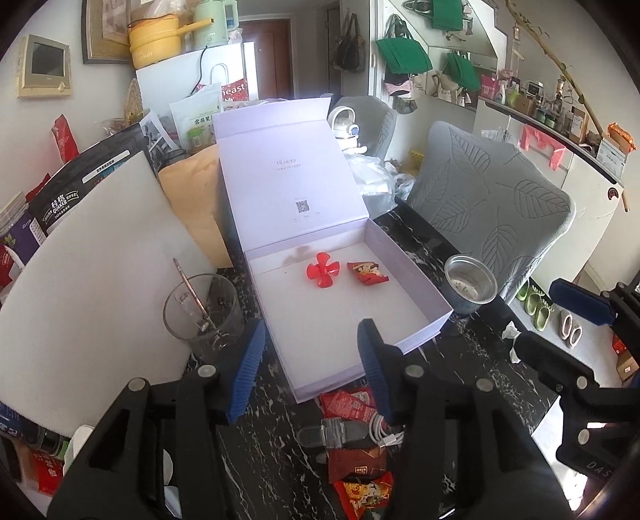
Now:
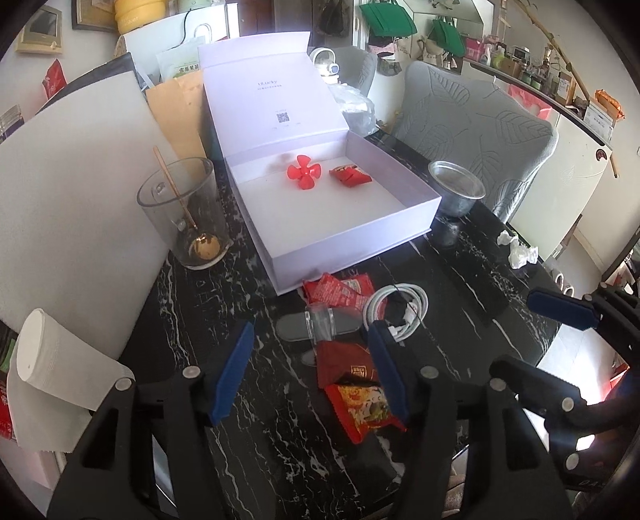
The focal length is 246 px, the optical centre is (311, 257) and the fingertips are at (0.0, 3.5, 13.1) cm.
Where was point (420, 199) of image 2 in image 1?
[434, 310]
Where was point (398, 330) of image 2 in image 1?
[397, 437]
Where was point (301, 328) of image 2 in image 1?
[317, 437]
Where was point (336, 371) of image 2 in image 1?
[343, 471]
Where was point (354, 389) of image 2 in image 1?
[356, 486]
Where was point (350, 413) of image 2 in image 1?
[351, 503]
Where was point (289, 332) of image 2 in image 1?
[307, 440]
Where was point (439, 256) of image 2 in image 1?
[444, 360]
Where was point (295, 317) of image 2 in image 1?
[312, 429]
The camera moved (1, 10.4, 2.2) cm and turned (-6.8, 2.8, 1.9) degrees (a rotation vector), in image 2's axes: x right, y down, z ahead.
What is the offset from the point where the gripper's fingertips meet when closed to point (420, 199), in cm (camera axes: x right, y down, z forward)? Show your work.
Match in image 1: (434, 310)
Lens distortion: too large to triangulate
Depth by eye ≈ 30.6 cm
Right of the camera ≈ 14.8 cm
Down from the camera ≈ -7.9 cm
Offset = (right, down, depth) - fingertips = (14.8, -7.9, 30.6) - (0.0, 3.5, 13.1) = (14.8, -11.4, 17.5) cm
Would the fingertips close on that exact spot? no
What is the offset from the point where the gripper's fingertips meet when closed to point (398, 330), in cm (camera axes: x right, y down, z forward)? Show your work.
Match in image 1: (397, 437)
Lens distortion: too large to triangulate
Depth by eye ≈ 21.6 cm
Right of the camera ≈ 8.2 cm
Down from the camera ≈ 7.0 cm
Offset = (right, down, depth) - fingertips = (8.2, 7.0, 21.6) - (0.0, 3.5, 13.1) = (8.2, 3.5, 8.5) cm
Would the fingertips close on that exact spot? no
